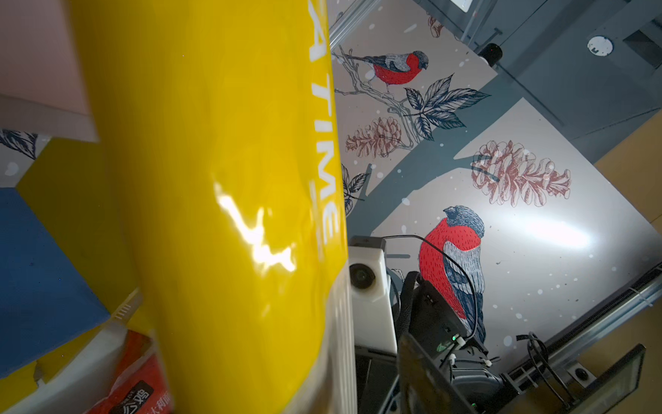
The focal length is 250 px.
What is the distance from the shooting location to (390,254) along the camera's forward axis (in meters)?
0.766

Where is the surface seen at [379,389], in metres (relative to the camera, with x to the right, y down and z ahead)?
(0.030, 0.105, 0.159)

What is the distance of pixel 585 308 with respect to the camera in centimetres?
68.5

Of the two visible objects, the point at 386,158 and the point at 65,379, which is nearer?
the point at 65,379

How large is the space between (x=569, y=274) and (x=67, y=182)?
103.6 cm

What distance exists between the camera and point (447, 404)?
65mm

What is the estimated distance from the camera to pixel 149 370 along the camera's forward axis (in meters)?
0.360

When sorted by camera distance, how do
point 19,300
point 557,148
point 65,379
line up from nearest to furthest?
point 19,300 → point 65,379 → point 557,148

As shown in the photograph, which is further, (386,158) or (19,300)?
(386,158)

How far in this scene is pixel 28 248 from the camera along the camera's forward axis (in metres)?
0.276

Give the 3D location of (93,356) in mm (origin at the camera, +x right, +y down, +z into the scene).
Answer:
(-370, 217, 381)

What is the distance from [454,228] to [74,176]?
796 mm

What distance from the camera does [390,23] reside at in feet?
2.499

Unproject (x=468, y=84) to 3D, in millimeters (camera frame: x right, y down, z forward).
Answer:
(378, -318, 712)

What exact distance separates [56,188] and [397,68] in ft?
2.605

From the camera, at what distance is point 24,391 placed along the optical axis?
11.67 inches

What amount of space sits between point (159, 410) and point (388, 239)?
2.006 ft

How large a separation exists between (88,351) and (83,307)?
16.2 cm

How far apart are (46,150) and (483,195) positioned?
2.878ft

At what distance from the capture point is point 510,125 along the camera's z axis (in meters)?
0.693

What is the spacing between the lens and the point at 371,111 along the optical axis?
0.771m

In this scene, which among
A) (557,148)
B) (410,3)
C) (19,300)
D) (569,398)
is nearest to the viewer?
(19,300)

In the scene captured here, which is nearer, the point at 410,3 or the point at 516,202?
the point at 516,202
